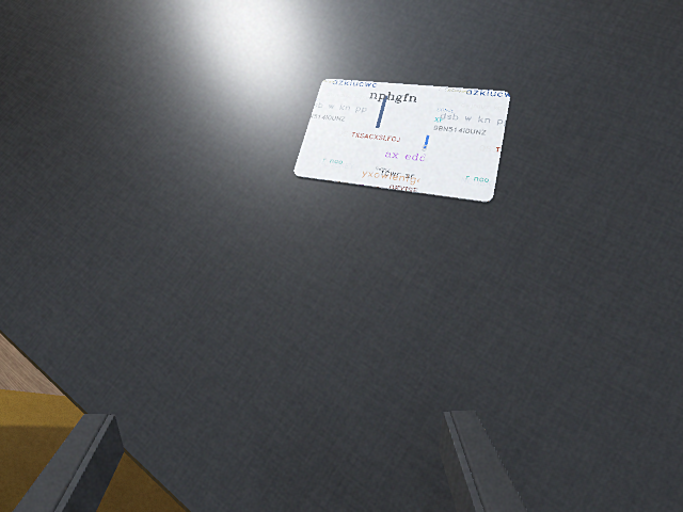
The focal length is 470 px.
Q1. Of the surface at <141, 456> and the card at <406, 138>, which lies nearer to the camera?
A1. The surface at <141, 456>.

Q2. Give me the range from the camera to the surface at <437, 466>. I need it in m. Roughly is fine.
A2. ~0.16 m.

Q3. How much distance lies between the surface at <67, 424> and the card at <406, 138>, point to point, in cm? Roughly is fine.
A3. ~106 cm.

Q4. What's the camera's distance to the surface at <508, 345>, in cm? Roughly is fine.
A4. ~17 cm.

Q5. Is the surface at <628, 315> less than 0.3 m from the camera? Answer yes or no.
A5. Yes.

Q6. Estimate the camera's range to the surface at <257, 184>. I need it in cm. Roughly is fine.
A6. ~21 cm.

